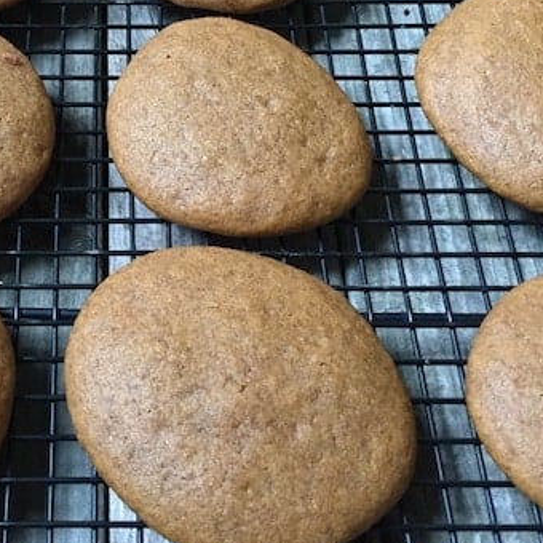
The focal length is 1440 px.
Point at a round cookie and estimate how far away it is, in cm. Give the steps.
Pixel: (238, 404)
Edges: (82, 309), (395, 503)
Apparent size = sqrt((395 - 82)^2 + (503 - 309)^2) = 368 px
Actual size ≈ 7.6 cm
Distance from the camera = focal length * actual size / apparent size = 1440 * 7.6 / 368 = 29.7 cm
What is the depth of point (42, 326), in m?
0.330
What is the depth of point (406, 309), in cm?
33.1
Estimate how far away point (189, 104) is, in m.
0.339
